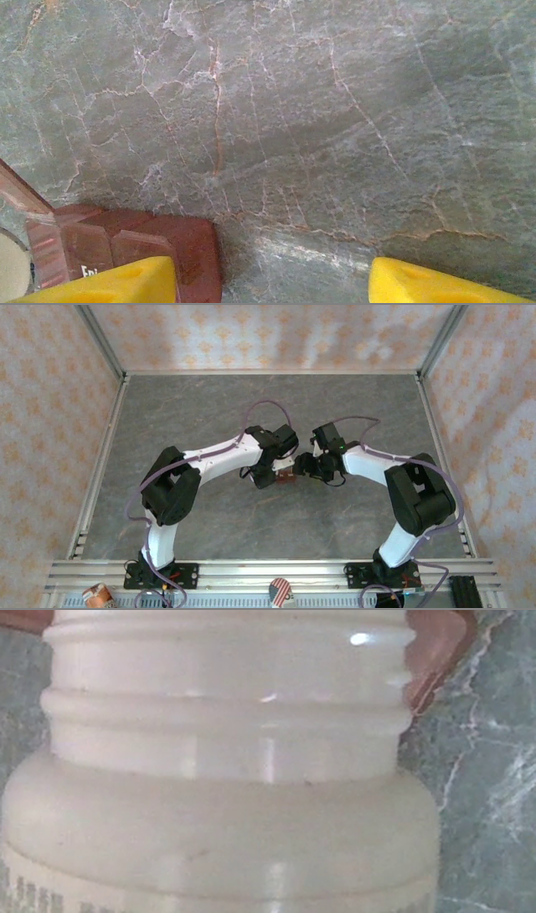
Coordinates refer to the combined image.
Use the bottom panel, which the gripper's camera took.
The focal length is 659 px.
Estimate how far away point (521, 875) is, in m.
0.124
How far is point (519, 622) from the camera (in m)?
0.105
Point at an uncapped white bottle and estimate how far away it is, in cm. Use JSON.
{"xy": [223, 853], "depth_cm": 5.3}
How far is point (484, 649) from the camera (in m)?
0.108
